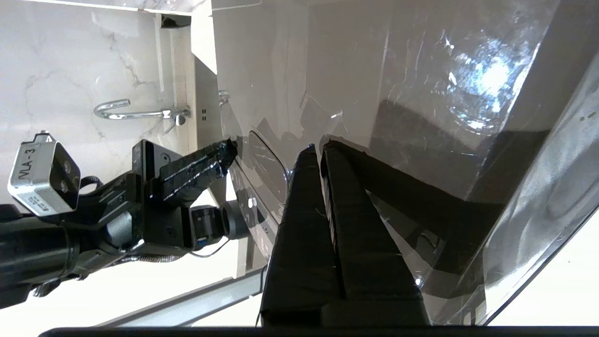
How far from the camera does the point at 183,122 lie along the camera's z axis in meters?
1.216

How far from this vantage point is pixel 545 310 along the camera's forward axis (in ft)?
0.765

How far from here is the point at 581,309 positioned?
8.41 inches
